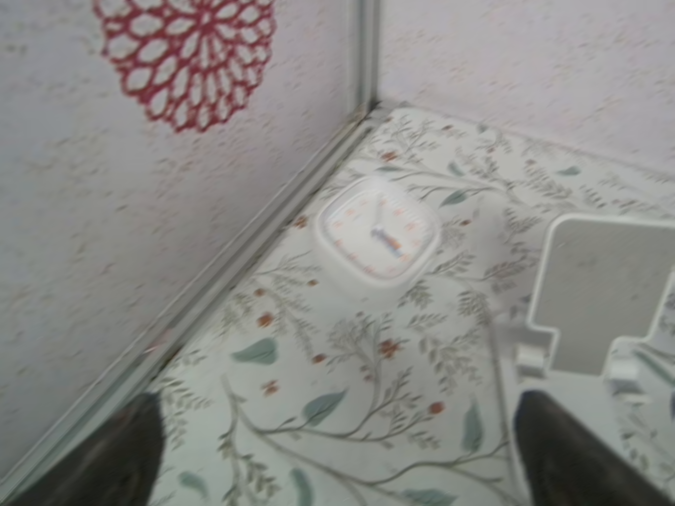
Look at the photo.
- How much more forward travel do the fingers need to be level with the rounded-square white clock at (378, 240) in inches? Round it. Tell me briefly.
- Approx. 7 inches.
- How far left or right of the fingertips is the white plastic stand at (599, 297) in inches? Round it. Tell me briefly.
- 5 inches to the right, approximately.
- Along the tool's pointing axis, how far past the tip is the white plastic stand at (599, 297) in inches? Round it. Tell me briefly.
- 4 inches forward.
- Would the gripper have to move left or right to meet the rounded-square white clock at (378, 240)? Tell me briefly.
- From what I can see, right.
